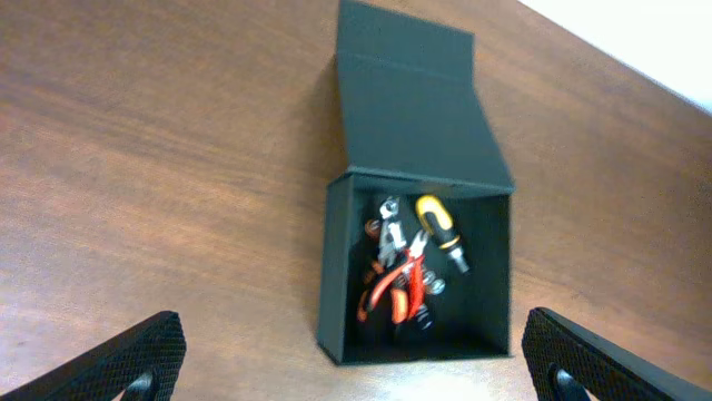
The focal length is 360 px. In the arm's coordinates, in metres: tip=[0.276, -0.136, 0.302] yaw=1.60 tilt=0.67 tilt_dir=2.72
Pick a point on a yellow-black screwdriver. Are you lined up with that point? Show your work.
Yellow-black screwdriver: at (436, 221)
Going straight down, the gripper lands at: (260, 268)
Error right in the image ≈ 0.200 m
Error up in the image ≈ 0.056 m
Image right, in the arm's axes = (cos(yaw), sin(yaw)) = (cos(1.60), sin(1.60)) = (-0.029, 1.000)
Image up, in the arm's axes = (-sin(yaw), cos(yaw)) = (-1.000, -0.029)
Move = error right × image right + error up × image up = 0.200 × (-0.029, 1.000) + 0.056 × (-1.000, -0.029) = (-0.062, 0.198) m
Goal = tip + move = (0.276, -0.136) + (-0.062, 0.198) = (0.214, 0.062) m
Distance to move = √((-0.062)² + 0.198²) = 0.207 m
Lined up (within 0.02 m)? 0.207 ≥ 0.02, so no
